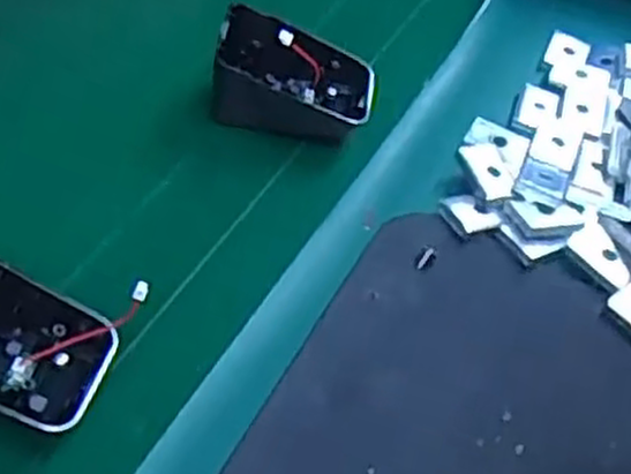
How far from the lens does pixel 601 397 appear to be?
312mm

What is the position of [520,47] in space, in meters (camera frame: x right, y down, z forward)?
(0.105, -0.097, 0.454)

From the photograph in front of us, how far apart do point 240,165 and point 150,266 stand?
0.218 feet

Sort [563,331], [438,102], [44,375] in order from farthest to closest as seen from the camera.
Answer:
[438,102] > [563,331] > [44,375]

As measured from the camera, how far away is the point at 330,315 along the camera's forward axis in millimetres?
312

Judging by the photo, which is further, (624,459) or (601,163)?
(601,163)

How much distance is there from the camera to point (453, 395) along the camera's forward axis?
30.2 cm

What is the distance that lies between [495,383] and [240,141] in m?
0.154

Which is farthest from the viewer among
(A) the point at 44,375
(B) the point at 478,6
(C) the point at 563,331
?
(B) the point at 478,6

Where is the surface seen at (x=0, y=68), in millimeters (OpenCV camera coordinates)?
(-158, -85, 452)

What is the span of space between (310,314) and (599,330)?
108 mm

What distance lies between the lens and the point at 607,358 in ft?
1.065

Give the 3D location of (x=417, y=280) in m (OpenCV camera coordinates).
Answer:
(0.038, 0.016, 0.331)

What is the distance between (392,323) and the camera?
316 mm

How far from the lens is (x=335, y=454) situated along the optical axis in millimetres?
281

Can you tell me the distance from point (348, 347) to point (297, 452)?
0.042m

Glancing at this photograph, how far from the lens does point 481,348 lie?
0.317 metres

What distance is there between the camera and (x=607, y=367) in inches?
12.68

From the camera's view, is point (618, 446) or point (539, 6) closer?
point (618, 446)

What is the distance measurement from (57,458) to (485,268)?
168 mm

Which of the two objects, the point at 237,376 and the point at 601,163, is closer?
the point at 237,376

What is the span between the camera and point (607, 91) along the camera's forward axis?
0.418 m

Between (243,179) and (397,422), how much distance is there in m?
0.133
